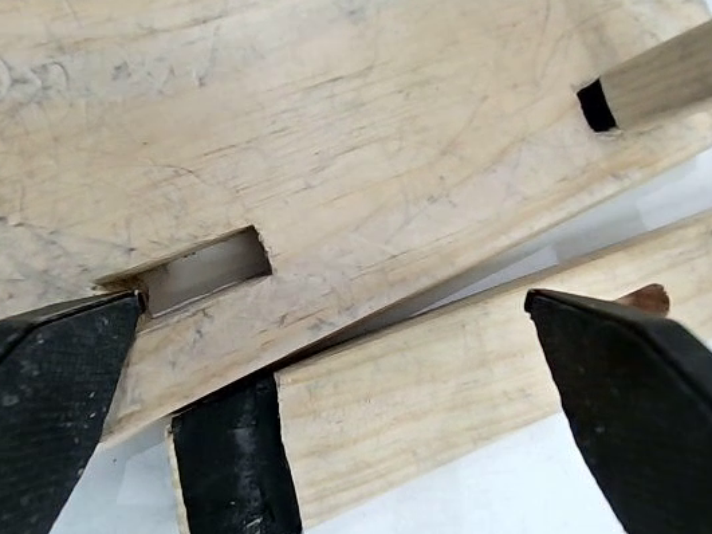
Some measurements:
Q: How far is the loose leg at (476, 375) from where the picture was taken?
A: 11.3 cm
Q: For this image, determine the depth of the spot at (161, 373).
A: 9.4 cm
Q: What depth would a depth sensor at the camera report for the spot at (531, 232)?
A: 12.2 cm
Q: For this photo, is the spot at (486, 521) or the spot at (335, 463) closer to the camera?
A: The spot at (335, 463)
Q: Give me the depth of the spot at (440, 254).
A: 11.5 cm
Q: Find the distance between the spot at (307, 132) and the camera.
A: 10.2 cm
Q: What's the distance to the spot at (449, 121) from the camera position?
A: 11.9 cm
